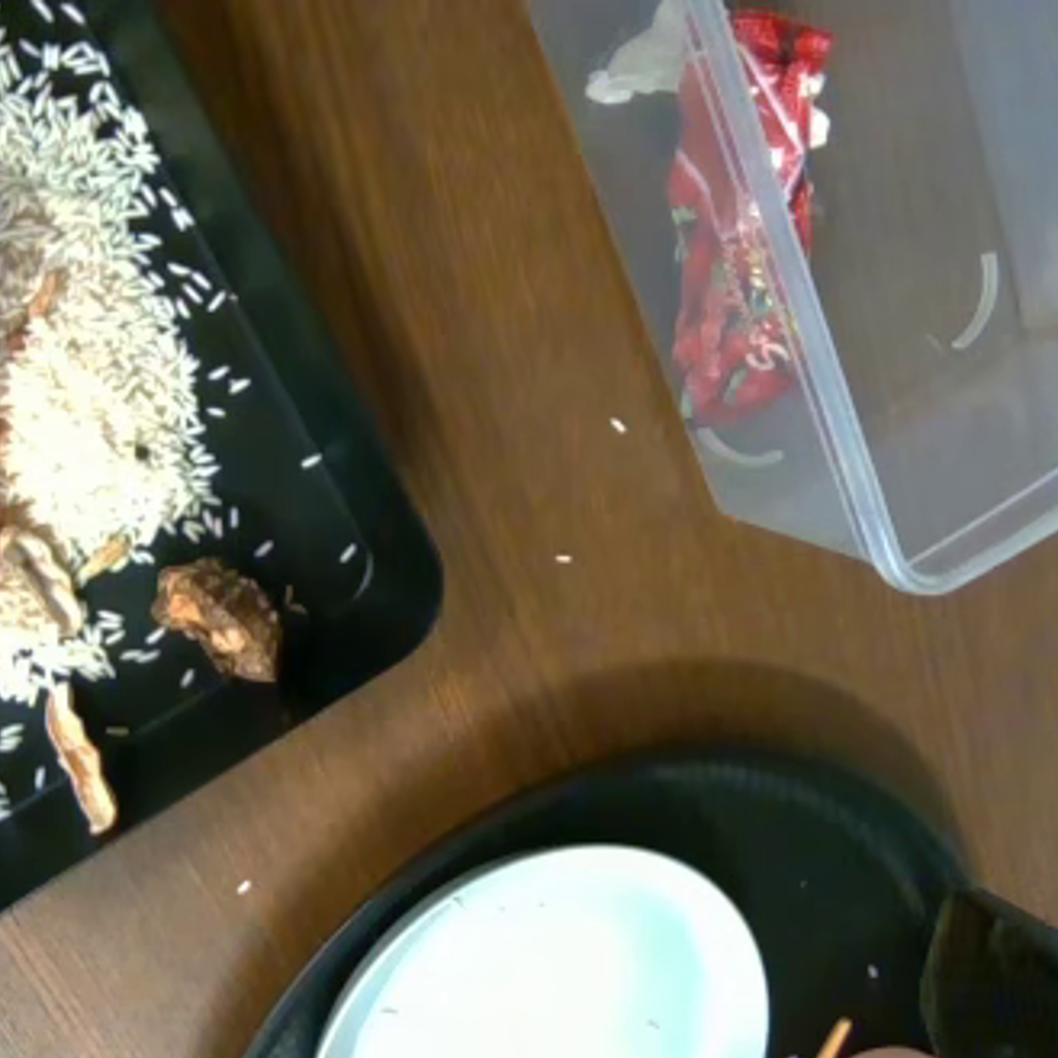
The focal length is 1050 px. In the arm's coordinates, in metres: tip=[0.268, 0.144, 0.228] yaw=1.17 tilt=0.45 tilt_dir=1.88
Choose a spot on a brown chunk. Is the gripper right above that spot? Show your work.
Brown chunk: pixel (217, 609)
Spot straight below the gripper: (157, 569)
Error right in the image: about 0.015 m
Error up in the image: about -0.011 m
Image right, in the arm's axes = (cos(yaw), sin(yaw)) = (cos(1.17), sin(1.17)) = (0.390, 0.921)
Image up, in the arm's axes = (-sin(yaw), cos(yaw)) = (-0.921, 0.390)
Move = error right * image right + error up * image up = 0.015 * (0.390, 0.921) + (-0.011) * (-0.921, 0.390) = (0.016, 0.010) m
Target = tip + move = (0.268, 0.144) + (0.016, 0.010) = (0.284, 0.154) m
Distance to move = sqrt(0.016^2 + 0.010^2) = 0.019 m
Lined up (within 0.02 m)? 0.019 < 0.02, so yes
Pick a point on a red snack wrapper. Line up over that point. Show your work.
Red snack wrapper: pixel (731, 342)
Spot straight below the gripper: (157, 569)
Error right in the image: about 0.164 m
Error up in the image: about 0.069 m
Image right, in the arm's axes = (cos(yaw), sin(yaw)) = (cos(1.17), sin(1.17)) = (0.390, 0.921)
Image up, in the arm's axes = (-sin(yaw), cos(yaw)) = (-0.921, 0.390)
Move = error right * image right + error up * image up = 0.164 * (0.390, 0.921) + 0.069 * (-0.921, 0.390) = (0.000, 0.178) m
Target = tip + move = (0.268, 0.144) + (0.000, 0.178) = (0.268, 0.322) m
Distance to move = sqrt(0.000^2 + 0.178^2) = 0.178 m
Lined up before the move (within 0.02 m)? 0.178 >= 0.02, so no
